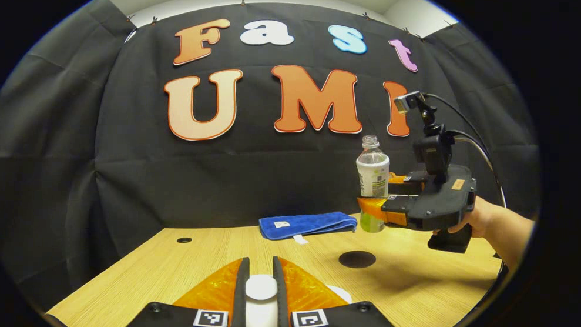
additional distance the pale wood-grain table located at <164, 271> beyond the spot at pixel <299, 316> (cm): 25.6
depth to the dark round coaster located at <358, 259> (cm): 42.9
the folded blue towel located at <306, 223> / the pale wood-grain table located at <164, 271> distance (cm): 53.0
the folded blue towel located at <306, 223> depth value (cm): 69.0
